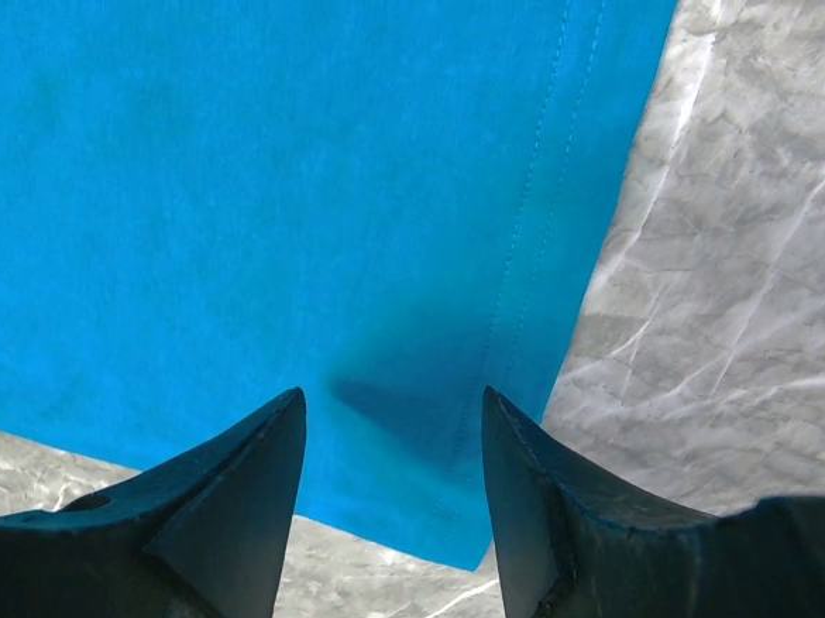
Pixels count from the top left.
how far is the smooth blue cloth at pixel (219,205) off the gripper centerline, left or right?
44 mm left

How far is the smooth blue cloth in front of your fingers, counting only the direction they point?
34 mm

